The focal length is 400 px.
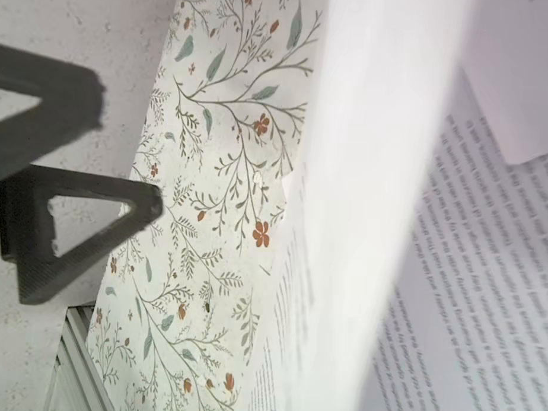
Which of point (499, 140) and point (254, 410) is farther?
point (254, 410)

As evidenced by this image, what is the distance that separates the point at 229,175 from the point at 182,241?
0.267ft

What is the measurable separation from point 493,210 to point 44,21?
459 mm

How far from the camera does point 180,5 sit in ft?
1.360

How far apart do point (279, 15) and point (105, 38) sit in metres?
0.264

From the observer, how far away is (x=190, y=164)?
36.6 cm

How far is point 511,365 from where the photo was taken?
159 mm

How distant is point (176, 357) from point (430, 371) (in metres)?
0.232

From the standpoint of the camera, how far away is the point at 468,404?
0.169 m

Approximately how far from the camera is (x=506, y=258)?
0.166m

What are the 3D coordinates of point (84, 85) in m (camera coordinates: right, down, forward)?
(-0.051, -0.030, 0.111)

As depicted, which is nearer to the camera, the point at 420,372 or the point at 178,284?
the point at 420,372

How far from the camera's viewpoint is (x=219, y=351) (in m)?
0.302

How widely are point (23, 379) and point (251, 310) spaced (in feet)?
1.484

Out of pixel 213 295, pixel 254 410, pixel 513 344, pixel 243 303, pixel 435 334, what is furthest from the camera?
pixel 213 295

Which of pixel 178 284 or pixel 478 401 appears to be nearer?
pixel 478 401

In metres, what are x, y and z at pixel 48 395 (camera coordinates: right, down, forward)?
(-0.323, 0.258, 0.573)

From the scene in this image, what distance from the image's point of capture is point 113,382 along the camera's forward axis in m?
0.427

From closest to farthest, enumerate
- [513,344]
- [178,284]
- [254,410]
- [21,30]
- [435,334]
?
[513,344] → [435,334] → [254,410] → [178,284] → [21,30]

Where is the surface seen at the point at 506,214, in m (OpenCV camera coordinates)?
(0.101, 0.004, 0.169)

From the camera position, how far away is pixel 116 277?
451 millimetres

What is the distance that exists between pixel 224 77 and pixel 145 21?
209 mm

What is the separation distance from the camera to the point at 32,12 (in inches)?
16.65
